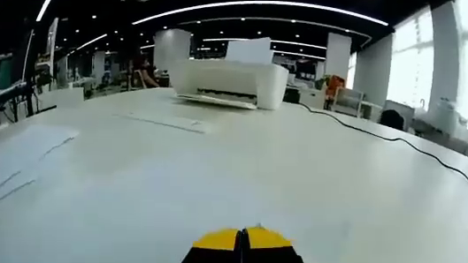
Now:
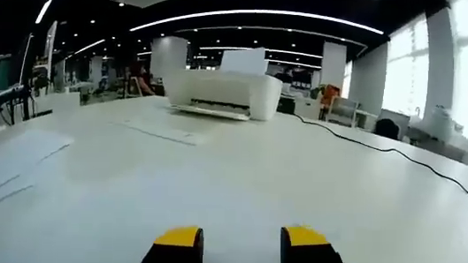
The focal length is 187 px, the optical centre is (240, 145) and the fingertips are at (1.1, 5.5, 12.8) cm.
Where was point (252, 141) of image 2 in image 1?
[259, 131]
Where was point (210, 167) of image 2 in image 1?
[217, 154]
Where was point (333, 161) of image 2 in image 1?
[340, 149]
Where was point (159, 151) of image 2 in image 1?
[165, 140]
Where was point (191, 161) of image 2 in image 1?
[198, 148]
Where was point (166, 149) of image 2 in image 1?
[172, 138]
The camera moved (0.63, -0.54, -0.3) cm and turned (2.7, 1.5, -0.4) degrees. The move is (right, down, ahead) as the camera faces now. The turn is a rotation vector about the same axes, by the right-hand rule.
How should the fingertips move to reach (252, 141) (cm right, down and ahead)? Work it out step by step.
In image 1: (259, 131)
Lens distortion: small
With the camera's turn undone = (259, 131) rotated by (-2.7, -1.5, 0.4) degrees = (254, 140)
Parallax in x = 254 - 252 = 2 px, too small to triangulate
Estimated depth ~ 38.2 cm
Right of the camera = (x - centre x) * depth / focal length = (252 - 240) * 38.2 / 187 = 2.5 cm
Down from the camera = (y - centre y) * depth / focal length = (141 - 145) * 38.2 / 187 = -0.8 cm
Offset = (right, down, depth) - fingertips = (2.5, -0.8, 38.2) - (1.1, 5.5, 12.8) = (1.4, -6.3, 25.4) cm
If I closed now, would that point be between the fingertips? no
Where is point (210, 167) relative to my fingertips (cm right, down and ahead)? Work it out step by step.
In image 1: (217, 154)
Lens distortion: small
With the camera's turn undone = (217, 154) rotated by (-2.7, -1.5, 0.4) degrees = (212, 163)
Parallax in y = 163 - 167 = -4 px, too small to triangulate
Estimated depth ~ 24.9 cm
Right of the camera ~ -4.2 cm
Down from the camera ~ 3.0 cm
Offset = (right, down, depth) - fingertips = (-4.2, 3.0, 24.9) - (1.1, 5.5, 12.8) = (-5.3, -2.5, 12.1) cm
If I closed now, would that point be between the fingertips? no
